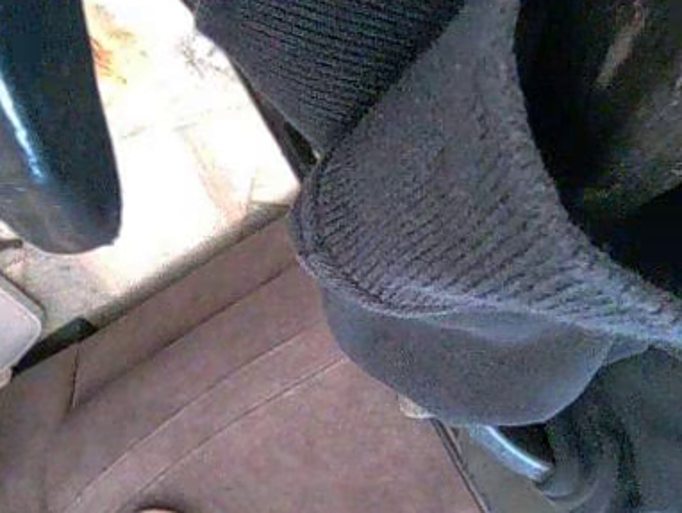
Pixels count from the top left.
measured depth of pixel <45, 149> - 7.8 centimetres
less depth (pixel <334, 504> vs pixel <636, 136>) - pixel <636, 136>
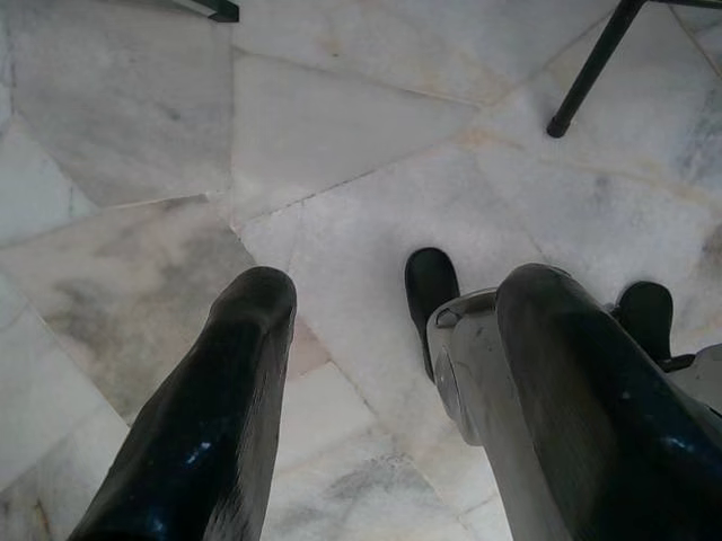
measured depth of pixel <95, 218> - 63.6 centimetres
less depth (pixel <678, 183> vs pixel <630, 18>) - pixel <630, 18>
